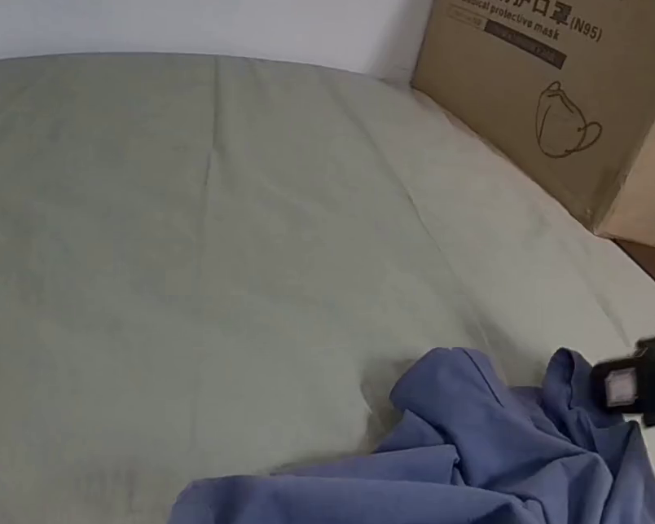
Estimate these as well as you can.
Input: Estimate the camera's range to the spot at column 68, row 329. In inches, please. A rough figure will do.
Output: Approx. 10 in
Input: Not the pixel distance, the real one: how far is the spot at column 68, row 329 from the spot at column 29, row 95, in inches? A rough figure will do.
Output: Approx. 18 in
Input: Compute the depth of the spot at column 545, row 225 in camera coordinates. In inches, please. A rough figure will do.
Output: Approx. 24 in
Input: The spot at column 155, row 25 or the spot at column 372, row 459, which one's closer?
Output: The spot at column 372, row 459
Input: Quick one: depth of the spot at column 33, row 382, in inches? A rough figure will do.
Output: Approx. 8 in
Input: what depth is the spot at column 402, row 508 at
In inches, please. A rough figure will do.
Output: Approx. 7 in
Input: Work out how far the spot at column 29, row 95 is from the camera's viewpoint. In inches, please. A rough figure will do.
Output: Approx. 21 in
